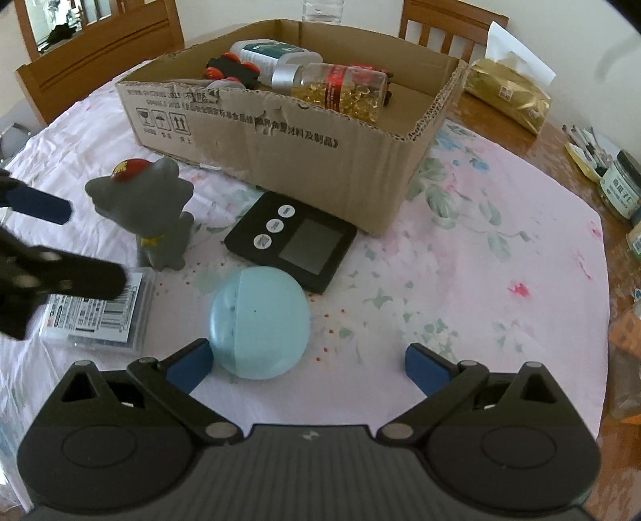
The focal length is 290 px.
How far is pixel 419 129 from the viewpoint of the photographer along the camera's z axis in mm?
130

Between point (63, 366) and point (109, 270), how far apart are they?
0.096 meters

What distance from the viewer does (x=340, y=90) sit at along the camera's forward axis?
0.201 m

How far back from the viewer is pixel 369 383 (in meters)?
0.143

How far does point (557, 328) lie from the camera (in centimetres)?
15.6

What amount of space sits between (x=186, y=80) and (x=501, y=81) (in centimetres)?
39.4

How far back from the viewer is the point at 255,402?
137 millimetres

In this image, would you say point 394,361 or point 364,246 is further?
point 364,246

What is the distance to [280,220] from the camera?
0.185 metres

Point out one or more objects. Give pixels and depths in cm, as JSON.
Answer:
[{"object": "box", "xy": [321, 160], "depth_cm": 15.6}]

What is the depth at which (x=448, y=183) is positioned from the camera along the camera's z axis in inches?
8.71

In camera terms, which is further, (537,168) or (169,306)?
(537,168)

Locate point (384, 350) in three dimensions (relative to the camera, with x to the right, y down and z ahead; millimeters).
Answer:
(39, 40, 152)

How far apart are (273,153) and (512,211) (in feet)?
0.661

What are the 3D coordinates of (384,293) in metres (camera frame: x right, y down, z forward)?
(0.043, 0.011, 0.169)

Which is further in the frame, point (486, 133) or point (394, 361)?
point (486, 133)

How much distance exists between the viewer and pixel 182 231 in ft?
0.572

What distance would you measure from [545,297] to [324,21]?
18.41 inches
